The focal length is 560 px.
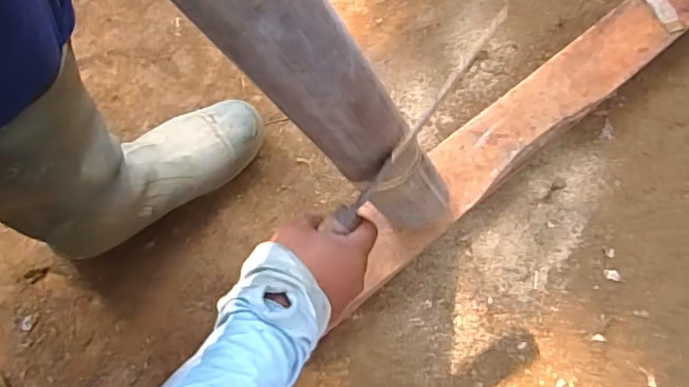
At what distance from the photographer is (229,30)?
1.093 feet

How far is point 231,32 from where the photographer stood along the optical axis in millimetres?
335

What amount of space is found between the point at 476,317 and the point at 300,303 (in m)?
0.310

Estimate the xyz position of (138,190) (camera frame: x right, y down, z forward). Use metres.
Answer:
(-0.219, -0.005, 0.614)

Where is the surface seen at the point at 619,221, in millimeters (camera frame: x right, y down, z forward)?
(347, 35, 699)

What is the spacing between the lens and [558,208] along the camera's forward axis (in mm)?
700

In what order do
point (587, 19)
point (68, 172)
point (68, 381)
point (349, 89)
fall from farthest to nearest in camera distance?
point (587, 19), point (68, 381), point (68, 172), point (349, 89)

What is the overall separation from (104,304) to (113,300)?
11mm

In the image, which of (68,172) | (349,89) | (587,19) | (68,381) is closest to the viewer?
(349,89)

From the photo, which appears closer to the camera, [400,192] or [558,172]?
[400,192]

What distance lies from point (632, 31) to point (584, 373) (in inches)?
17.55

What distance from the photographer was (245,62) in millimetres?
364

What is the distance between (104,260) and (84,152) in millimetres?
225

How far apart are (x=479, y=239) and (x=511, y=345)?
4.93 inches

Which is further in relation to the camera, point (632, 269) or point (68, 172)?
point (632, 269)

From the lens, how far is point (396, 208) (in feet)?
1.957

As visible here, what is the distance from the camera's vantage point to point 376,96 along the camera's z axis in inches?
17.38

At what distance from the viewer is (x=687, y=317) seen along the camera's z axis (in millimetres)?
667

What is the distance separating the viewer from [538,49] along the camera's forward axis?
2.515 ft

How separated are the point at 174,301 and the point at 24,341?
0.173m

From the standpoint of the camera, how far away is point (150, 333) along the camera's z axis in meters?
0.681

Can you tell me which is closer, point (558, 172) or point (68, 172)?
point (68, 172)

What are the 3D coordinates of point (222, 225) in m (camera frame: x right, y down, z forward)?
(-0.148, 0.037, 0.709)
